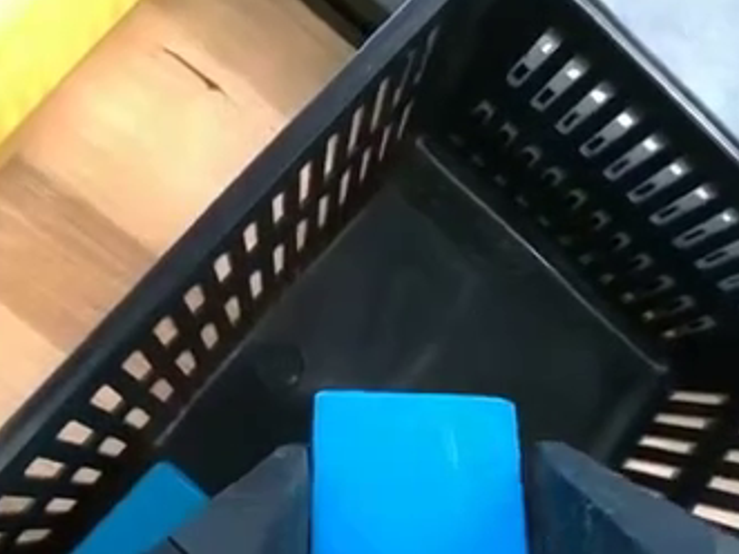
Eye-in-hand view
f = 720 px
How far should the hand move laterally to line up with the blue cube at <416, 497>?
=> In the left-right direction, the blue cube at <416, 497> is displaced from the claw by 0.2 cm left.
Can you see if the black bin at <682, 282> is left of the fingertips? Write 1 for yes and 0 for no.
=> 0
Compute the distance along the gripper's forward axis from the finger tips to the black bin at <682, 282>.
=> The forward distance from the fingertips along the gripper's axis to the black bin at <682, 282> is 5.8 cm.
